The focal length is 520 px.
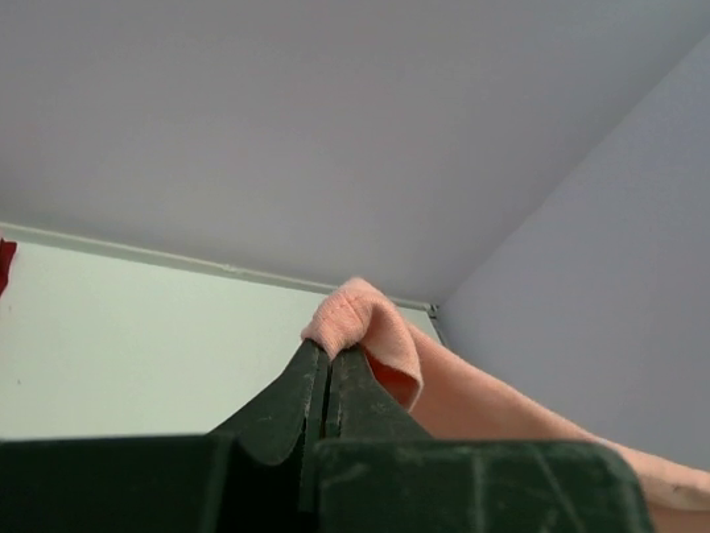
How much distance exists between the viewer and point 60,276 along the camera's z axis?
30.00 inches

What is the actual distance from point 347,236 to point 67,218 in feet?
1.59

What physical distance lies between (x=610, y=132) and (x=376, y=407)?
1.06 metres

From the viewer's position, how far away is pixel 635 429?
86.0 cm

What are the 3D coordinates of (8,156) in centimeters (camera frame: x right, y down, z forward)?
(-47.7, -15.2, 71.1)

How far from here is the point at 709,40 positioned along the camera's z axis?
0.87 meters

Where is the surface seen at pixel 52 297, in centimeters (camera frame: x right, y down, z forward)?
(-43.2, 4.4, 73.1)

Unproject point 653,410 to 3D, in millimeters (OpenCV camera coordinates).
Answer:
(497, 240, 842)

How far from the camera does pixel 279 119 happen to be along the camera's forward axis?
784 mm

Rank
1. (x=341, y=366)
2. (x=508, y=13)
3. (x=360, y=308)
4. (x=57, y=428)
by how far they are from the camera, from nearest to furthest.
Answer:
1. (x=341, y=366)
2. (x=360, y=308)
3. (x=57, y=428)
4. (x=508, y=13)

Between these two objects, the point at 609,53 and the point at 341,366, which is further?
the point at 609,53

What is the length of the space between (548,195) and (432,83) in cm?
42.1

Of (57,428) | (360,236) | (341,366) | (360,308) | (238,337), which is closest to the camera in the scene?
(341,366)

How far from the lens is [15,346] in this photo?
65.5 centimetres

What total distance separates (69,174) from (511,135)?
0.73 metres

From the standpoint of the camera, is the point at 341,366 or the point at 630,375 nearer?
the point at 341,366

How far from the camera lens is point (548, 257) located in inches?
41.74

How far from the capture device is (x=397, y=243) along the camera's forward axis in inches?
42.41

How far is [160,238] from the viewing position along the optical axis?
892 mm

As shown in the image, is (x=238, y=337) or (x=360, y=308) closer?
(x=360, y=308)

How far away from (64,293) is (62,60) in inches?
12.56

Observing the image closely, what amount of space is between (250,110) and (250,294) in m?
0.34

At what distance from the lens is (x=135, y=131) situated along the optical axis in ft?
2.41
